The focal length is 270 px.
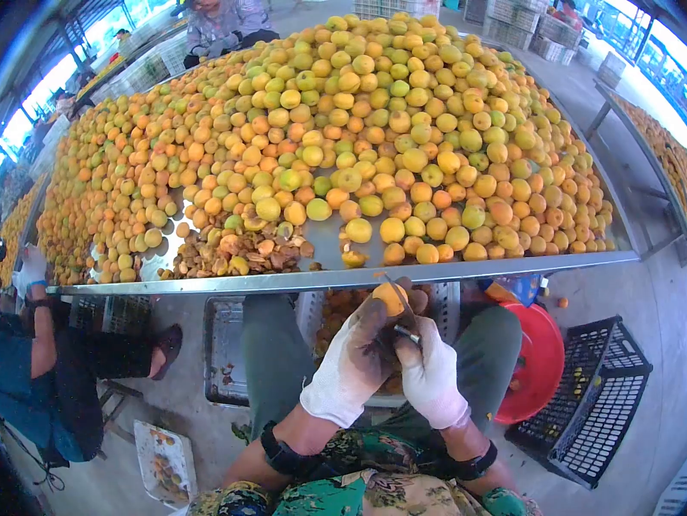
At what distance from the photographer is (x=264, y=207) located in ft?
1.481

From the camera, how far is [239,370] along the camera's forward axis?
2.618 ft

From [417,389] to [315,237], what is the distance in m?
0.336

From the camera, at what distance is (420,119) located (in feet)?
1.520

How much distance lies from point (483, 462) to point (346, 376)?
8.63 inches

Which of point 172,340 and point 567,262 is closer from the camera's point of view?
point 567,262

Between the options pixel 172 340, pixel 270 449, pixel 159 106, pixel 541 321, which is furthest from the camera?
pixel 172 340

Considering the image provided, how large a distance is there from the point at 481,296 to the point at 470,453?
674mm

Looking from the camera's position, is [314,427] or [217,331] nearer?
[314,427]

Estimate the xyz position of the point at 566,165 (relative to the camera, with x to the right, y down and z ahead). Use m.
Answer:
(0.505, -0.220, 0.415)

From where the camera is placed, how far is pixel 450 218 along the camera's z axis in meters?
0.437

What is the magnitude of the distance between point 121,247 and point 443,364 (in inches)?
29.29

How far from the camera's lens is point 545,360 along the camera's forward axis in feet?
2.037

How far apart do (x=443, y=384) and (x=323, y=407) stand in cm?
13.0

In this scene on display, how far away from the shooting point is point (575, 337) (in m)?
0.578

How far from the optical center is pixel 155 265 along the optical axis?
513 millimetres

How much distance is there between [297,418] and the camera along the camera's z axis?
248mm

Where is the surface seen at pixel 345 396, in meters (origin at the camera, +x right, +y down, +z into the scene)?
(0.001, 0.138, 0.240)

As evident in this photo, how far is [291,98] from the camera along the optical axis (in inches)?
18.46

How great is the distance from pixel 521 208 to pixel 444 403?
1.300 ft

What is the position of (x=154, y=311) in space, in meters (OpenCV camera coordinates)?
(-0.736, 0.197, 0.817)

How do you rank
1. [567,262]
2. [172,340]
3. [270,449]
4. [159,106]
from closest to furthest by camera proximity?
[270,449], [567,262], [159,106], [172,340]
